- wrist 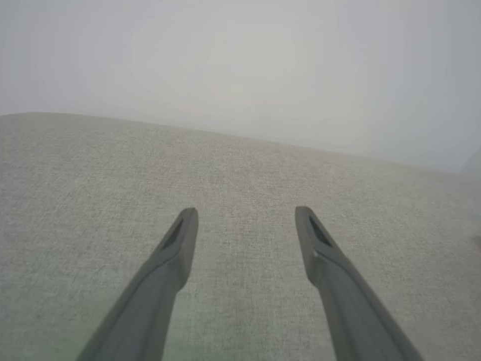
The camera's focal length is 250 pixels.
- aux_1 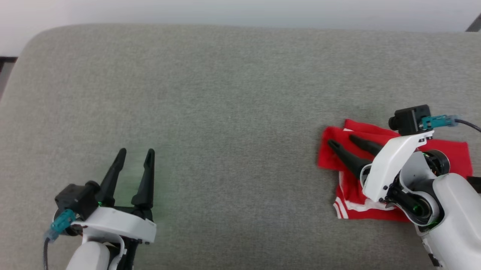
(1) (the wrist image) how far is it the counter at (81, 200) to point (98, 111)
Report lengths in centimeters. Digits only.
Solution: 38
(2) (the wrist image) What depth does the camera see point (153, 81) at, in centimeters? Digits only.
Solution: 49
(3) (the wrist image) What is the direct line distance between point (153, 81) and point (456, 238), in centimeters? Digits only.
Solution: 54
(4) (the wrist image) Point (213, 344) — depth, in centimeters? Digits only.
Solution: 14
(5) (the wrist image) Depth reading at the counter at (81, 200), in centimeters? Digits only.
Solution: 22
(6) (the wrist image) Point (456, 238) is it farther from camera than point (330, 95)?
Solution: No.
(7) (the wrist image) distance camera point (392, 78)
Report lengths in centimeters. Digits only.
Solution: 50
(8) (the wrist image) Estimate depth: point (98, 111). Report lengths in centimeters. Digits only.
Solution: 52
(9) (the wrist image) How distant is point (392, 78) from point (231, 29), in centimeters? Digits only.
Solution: 35
